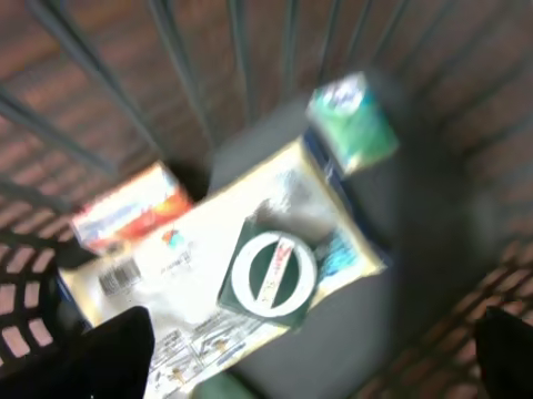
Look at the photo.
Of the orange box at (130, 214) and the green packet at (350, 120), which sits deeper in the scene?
The green packet

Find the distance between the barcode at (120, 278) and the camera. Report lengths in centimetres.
24.4 cm

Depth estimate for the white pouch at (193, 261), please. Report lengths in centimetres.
25.7 cm

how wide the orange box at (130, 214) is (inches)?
1.4 in

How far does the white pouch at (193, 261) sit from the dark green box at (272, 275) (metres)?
0.059 m

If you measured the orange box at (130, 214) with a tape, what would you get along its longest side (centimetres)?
7.4 cm

